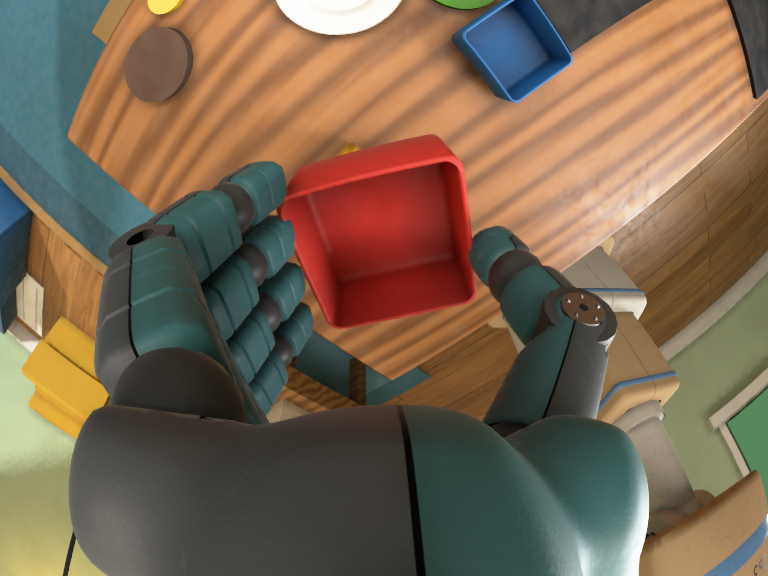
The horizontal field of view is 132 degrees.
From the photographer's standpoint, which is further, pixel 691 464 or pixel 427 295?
pixel 691 464

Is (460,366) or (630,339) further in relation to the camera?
(460,366)

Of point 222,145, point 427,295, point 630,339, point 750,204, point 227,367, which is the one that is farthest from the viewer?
point 750,204

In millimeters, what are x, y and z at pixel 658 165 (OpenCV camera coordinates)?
(412, -184, 358)

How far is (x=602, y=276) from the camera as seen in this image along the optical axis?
64.3 centimetres

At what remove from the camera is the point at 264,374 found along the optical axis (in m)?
0.151

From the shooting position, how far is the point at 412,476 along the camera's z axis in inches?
1.05

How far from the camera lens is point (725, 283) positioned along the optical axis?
1524mm

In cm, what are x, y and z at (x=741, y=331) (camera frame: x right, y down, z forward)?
(257.0, 31.3, 139.2)

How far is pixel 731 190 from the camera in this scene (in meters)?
1.094

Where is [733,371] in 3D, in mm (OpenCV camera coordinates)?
(2395, 572, 1332)

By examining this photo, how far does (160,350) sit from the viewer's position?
0.049 metres

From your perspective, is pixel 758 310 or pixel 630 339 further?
pixel 758 310

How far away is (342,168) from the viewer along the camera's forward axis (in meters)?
0.156

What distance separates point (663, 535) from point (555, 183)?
1.611ft

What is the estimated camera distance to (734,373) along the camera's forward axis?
131.9 centimetres

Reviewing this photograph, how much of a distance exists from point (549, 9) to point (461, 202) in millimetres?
317

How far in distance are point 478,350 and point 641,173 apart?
1422mm

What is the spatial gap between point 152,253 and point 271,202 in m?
0.070

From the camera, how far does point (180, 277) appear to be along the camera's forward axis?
6.6 centimetres

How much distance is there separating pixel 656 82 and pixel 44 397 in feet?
10.457

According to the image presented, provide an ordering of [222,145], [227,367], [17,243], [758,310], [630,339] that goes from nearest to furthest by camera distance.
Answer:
[227,367]
[222,145]
[630,339]
[17,243]
[758,310]

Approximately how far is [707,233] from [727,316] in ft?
2.950
